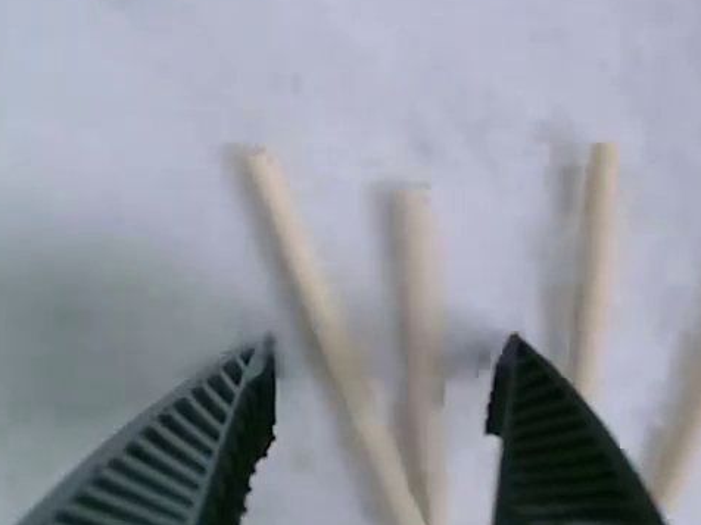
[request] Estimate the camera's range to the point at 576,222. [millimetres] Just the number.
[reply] 142
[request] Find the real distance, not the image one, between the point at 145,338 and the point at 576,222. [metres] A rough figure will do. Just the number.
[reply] 0.09
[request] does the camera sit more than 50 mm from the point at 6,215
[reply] Yes
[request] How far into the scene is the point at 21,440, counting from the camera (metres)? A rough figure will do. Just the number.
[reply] 0.14
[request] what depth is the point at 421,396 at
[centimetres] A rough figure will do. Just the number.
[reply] 15
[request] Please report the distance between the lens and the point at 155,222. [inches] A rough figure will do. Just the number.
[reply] 5
